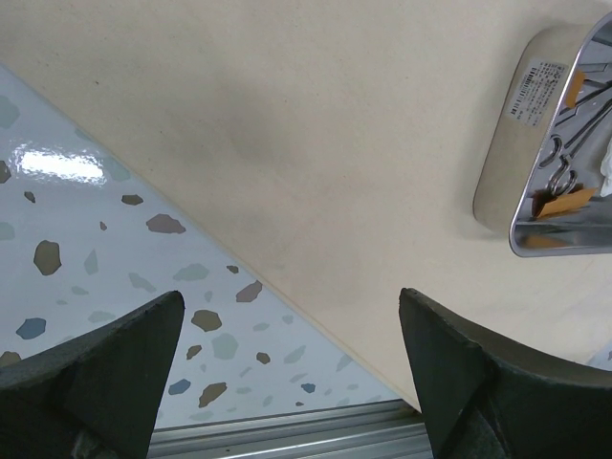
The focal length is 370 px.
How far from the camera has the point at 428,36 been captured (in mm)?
220

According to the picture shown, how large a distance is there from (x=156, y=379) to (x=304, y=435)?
25.9cm

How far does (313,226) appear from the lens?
245 mm

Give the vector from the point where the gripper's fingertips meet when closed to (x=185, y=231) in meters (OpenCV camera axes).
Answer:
(-0.066, -0.025, 0.068)

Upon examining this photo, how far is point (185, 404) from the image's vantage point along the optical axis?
26.8 cm

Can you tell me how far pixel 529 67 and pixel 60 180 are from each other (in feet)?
0.936

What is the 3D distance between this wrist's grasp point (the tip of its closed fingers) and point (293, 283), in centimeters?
11.1

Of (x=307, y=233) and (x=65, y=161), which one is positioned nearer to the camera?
(x=65, y=161)

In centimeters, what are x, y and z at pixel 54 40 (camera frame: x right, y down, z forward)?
(-11.2, -8.3, 16.0)

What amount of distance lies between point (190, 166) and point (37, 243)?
87 mm

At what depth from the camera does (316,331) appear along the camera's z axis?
285 millimetres

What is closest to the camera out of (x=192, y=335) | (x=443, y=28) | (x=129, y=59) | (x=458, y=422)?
(x=458, y=422)

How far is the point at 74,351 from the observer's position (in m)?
0.086

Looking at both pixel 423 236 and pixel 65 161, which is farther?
pixel 423 236

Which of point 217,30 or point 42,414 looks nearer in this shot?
point 42,414

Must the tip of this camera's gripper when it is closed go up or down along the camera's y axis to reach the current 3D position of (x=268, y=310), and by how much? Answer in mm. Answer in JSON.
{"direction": "down", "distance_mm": 30}

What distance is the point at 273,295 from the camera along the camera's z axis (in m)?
0.258

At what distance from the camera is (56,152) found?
17.7cm

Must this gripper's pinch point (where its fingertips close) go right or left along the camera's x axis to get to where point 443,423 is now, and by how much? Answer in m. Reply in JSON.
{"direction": "right", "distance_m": 0.045}

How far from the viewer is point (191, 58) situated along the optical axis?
18.1 centimetres

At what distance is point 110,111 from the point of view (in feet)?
0.584

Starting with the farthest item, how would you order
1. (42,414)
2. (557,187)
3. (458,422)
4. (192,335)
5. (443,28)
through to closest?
(557,187), (192,335), (443,28), (458,422), (42,414)

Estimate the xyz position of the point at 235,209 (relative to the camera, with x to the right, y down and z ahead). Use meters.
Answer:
(-0.045, -0.014, 0.222)

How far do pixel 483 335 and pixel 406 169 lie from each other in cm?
17.4

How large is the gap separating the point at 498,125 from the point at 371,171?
103mm

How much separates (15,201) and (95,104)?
61mm

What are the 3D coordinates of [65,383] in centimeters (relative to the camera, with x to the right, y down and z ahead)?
(-5.0, 3.0, 7.4)
